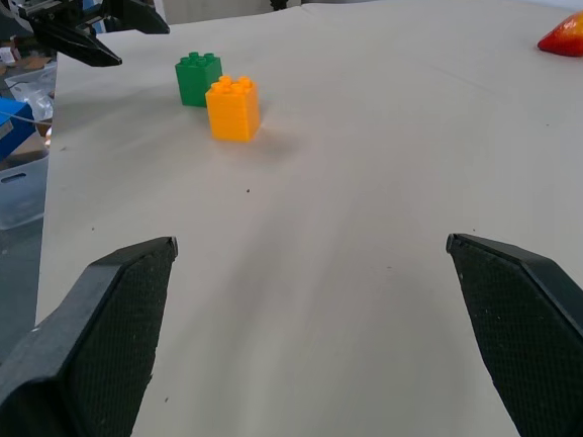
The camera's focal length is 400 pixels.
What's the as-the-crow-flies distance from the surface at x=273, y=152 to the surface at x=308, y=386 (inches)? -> 7.6 in
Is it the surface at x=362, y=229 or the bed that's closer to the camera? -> I can't see the bed here.
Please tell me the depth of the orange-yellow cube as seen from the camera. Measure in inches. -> 12.0 in
